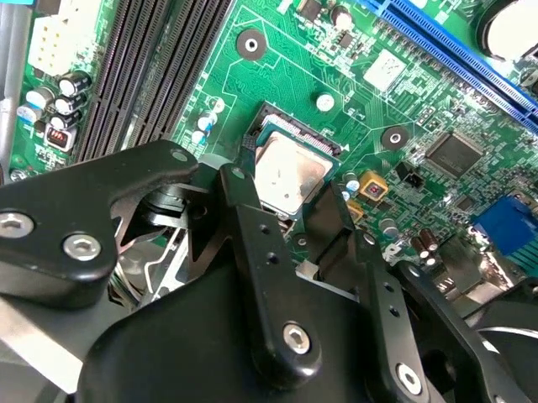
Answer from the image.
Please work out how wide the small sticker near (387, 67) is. approx. 1.1 cm
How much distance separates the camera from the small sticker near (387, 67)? approx. 13.3 cm
